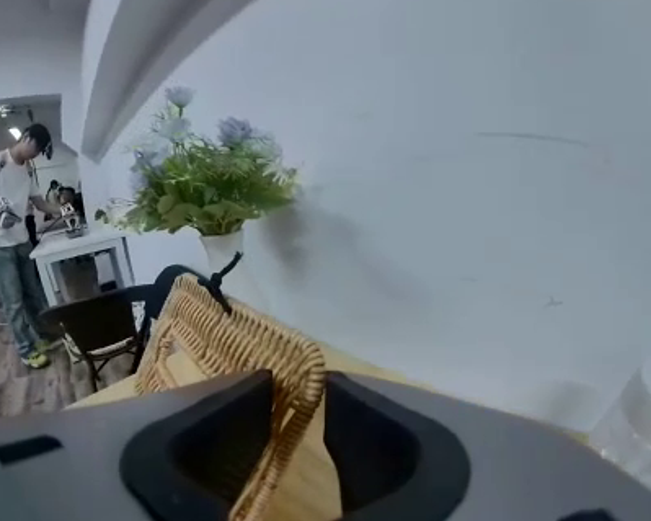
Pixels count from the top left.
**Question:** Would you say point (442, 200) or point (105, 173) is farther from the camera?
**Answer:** point (105, 173)

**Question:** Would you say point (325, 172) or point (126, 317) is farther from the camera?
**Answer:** point (126, 317)

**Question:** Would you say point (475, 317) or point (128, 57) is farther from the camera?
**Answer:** point (128, 57)

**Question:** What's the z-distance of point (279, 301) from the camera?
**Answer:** approx. 43.3 centimetres

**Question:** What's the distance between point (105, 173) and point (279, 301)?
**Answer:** approx. 208.3 centimetres

